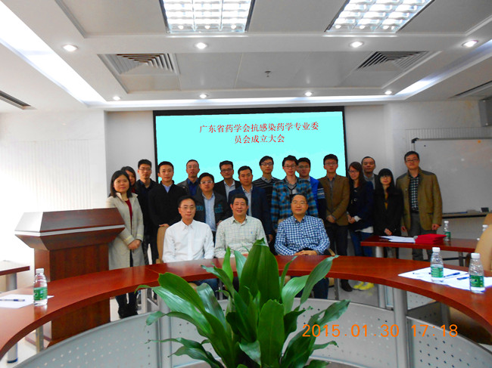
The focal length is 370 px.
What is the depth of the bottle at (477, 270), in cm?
168.0
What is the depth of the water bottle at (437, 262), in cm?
186.0
